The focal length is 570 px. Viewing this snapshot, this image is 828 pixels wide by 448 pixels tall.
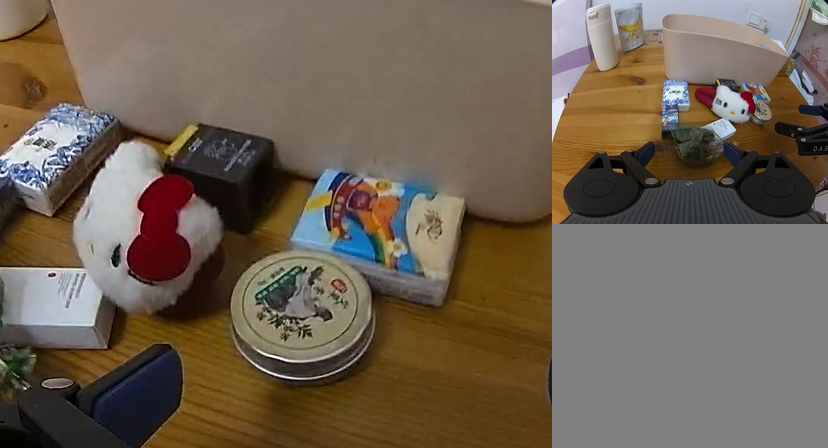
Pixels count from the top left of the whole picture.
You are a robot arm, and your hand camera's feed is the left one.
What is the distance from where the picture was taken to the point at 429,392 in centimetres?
20.1

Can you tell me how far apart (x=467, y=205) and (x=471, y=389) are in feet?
0.28

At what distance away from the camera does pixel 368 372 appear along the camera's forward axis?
0.688ft

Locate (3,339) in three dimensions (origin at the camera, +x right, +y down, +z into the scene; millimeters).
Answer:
(-116, 48, 220)

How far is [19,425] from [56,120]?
245mm

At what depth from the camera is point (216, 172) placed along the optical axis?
245 millimetres

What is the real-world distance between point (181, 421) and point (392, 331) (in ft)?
0.29

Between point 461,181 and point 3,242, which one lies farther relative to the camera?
point 3,242

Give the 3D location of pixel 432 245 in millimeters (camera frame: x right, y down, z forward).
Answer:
(61, 9, 222)

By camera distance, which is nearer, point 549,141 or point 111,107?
point 549,141

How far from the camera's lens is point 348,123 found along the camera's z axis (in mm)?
235

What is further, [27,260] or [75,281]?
[27,260]

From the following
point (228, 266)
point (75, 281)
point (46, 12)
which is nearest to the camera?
point (75, 281)

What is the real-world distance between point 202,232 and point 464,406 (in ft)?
0.37

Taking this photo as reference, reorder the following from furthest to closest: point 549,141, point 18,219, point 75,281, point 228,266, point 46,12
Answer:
point 46,12 > point 18,219 > point 228,266 > point 75,281 > point 549,141

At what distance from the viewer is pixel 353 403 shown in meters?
0.20

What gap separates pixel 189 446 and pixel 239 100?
14.5 cm

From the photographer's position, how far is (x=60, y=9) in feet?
0.86

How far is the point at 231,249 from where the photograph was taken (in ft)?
0.84

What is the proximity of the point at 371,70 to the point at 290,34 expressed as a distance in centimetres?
3.4

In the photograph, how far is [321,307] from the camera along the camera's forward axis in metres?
0.21

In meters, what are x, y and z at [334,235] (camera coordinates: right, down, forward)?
(0.023, 0.004, 0.230)

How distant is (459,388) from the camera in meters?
0.20
